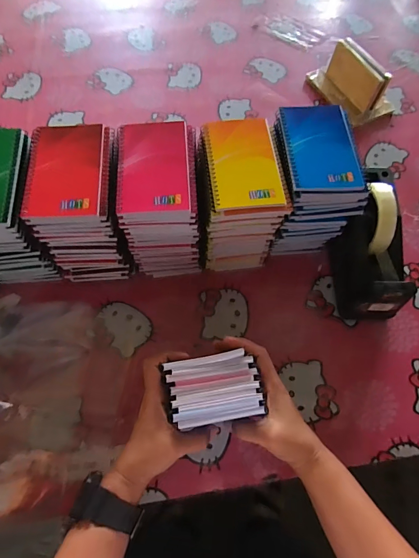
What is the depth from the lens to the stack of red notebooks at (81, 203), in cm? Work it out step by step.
Opposite edges: (60, 127), (79, 282)
True size across the view ≈ 21.1 cm
Apparent size = √((79 − 60)² + (282 − 127)²) = 156 px
Focal length ≈ 340 px
Depth = focal length × true size ÷ apparent size = 340 × 21.1 ÷ 156 = 46.0 cm
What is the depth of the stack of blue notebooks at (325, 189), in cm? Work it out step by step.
Opposite edges: (319, 105), (317, 250)
True size across the view ≈ 20.7 cm
Apparent size = √((319 − 317)² + (250 − 105)²) = 145 px
Depth = focal length × true size ÷ apparent size = 340 × 20.7 ÷ 145 = 48.5 cm
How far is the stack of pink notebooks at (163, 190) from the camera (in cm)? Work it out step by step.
Opposite edges: (152, 122), (160, 277)
True size across the view ≈ 21.2 cm
Apparent size = √((160 − 152)² + (277 − 122)²) = 155 px
Depth = focal length × true size ÷ apparent size = 340 × 21.2 ÷ 155 = 46.5 cm
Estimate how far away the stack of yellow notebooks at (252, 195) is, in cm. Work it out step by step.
Opposite edges: (243, 119), (250, 268)
True size across the view ≈ 20.8 cm
Apparent size = √((250 − 243)² + (268 − 119)²) = 149 px
Depth = focal length × true size ÷ apparent size = 340 × 20.8 ÷ 149 = 47.5 cm
